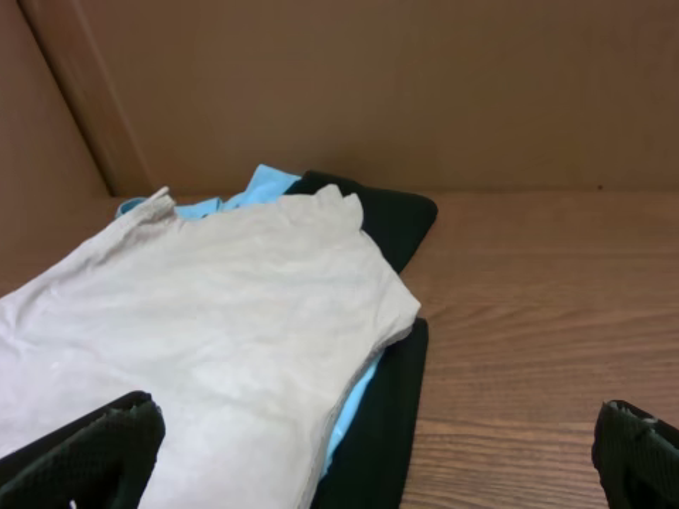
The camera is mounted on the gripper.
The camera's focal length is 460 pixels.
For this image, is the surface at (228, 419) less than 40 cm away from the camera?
yes
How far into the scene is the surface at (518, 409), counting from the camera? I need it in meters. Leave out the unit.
0.288
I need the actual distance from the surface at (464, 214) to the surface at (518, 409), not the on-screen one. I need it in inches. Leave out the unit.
11.5
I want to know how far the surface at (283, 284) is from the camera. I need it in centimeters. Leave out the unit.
37.5
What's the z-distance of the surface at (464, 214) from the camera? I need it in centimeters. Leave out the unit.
53.8
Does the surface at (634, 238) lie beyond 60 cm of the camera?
no
